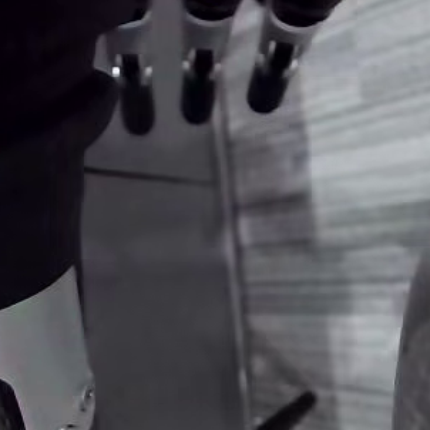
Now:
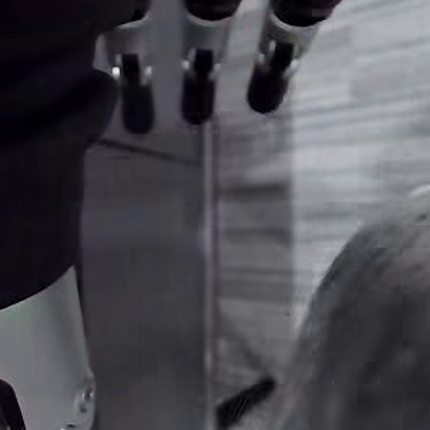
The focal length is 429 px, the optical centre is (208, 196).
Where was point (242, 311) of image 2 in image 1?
[274, 326]
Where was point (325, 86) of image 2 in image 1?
[334, 90]
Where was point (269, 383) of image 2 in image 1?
[310, 399]
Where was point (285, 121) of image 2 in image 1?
[298, 130]
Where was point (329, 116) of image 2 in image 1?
[342, 120]
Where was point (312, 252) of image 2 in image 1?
[340, 260]
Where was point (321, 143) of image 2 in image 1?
[336, 147]
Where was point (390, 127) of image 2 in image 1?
[406, 124]
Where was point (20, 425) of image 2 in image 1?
on the gripper
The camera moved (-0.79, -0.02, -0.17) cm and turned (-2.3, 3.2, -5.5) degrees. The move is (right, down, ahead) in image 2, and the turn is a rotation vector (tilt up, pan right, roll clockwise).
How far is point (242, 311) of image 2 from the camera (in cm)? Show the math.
Same point in image 1: (274, 326)
Lens distortion: small
Corrected for the turn = (274, 326) rotated by (2.3, -3.2, 5.5) degrees = (237, 311)
Shift in x = 237 - 242 = -5 px, too small to triangulate
Depth by eye ~ 69.8 cm
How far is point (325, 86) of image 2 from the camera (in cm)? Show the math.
Same point in image 1: (334, 90)
Lens distortion: small
Corrected for the turn = (334, 90) rotated by (2.3, -3.2, 5.5) degrees = (320, 85)
Shift in x = 320 - 325 = -5 px, too small to triangulate
Depth by eye ~ 61.8 cm
